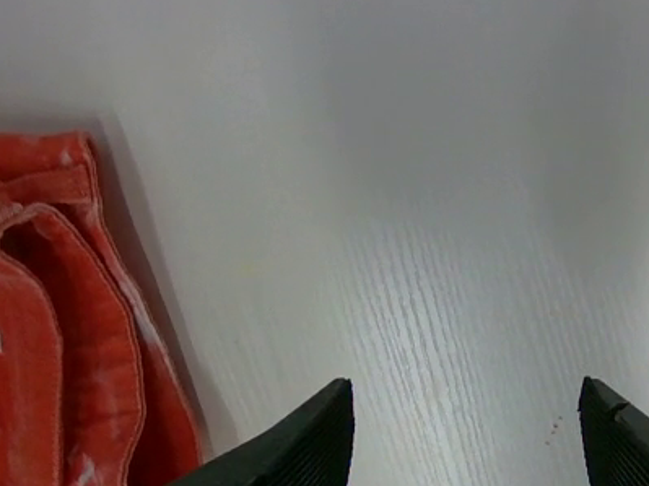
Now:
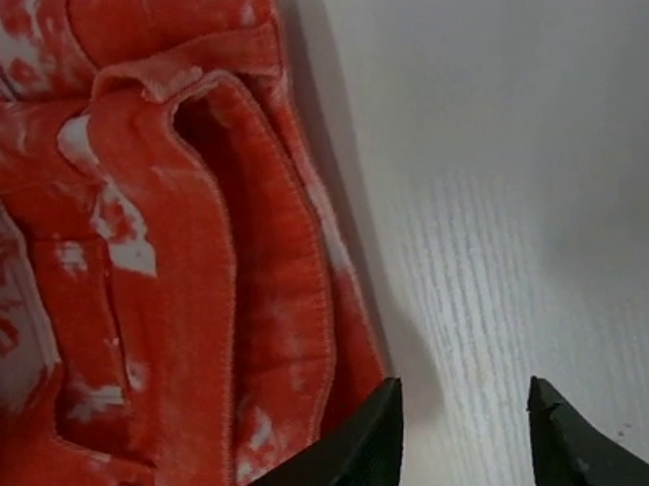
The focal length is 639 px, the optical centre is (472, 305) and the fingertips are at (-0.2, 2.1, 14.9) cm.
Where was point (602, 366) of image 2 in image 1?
[536, 370]
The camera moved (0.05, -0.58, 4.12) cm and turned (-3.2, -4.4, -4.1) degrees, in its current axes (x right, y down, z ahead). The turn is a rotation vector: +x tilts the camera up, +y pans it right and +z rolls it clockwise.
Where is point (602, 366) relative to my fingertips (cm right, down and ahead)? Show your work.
Match in image 1: (536, 370)
Lens distortion: small
With the camera's turn undone = (536, 370) rotated by (3.2, 4.4, 4.1) degrees = (582, 341)
Shift in y = 341 - 366 = -25 px
Pixels from centre = 341 - 305 = 36 px
Depth = (focal length * move down - pixels from centre * move ahead) / shift = (639 * (-0.58) - 36 * 4.12) / (-25) = (-370.62 - 148.32) / (-25) = -518.94 / (-25) = 20.8 cm
Right of the camera = (x - centre x) * depth / focal length = (602 - 472) * 20.8 / 639 = 4.2 cm
Down from the camera = (y - centre y) * depth / focal length = (366 - 305) * 20.8 / 639 = 2.0 cm
Offset = (right, down, depth) - fingertips = (4.2, 2.0, 20.8) - (-0.2, 2.1, 14.9) = (4.4, -0.1, 5.9) cm
If I closed now, would that point be between the fingertips? no
